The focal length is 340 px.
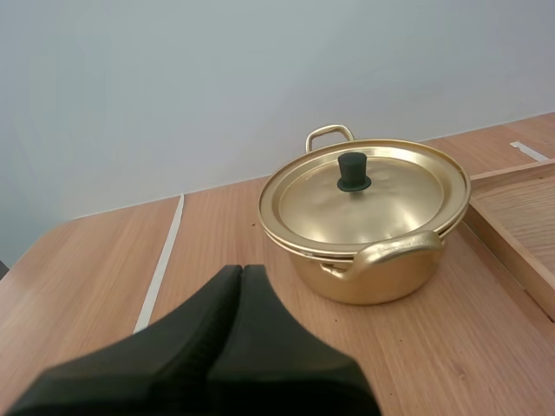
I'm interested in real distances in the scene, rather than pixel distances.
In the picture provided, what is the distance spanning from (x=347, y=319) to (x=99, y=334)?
0.741ft

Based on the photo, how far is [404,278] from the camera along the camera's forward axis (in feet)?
0.80

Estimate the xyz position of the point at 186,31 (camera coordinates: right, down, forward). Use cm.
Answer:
(-11.5, -20.7, 39.3)

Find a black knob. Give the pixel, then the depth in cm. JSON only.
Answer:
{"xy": [352, 172], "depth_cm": 26.8}

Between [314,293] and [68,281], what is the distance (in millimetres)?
294

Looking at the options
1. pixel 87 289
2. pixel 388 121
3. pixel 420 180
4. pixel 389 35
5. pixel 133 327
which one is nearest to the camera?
pixel 420 180

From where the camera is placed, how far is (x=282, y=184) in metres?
0.32

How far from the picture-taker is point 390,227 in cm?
23.8

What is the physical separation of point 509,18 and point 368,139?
0.855 feet

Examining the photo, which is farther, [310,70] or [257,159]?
[257,159]

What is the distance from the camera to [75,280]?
38.8 cm

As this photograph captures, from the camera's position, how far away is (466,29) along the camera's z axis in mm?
415

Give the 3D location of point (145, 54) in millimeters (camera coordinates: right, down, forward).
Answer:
(-167, -185, 403)

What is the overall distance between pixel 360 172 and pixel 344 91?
0.719ft

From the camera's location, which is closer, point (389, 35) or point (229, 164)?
point (389, 35)

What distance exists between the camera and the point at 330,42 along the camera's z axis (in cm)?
41.3

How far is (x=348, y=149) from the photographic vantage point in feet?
1.14

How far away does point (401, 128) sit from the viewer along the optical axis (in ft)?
1.58
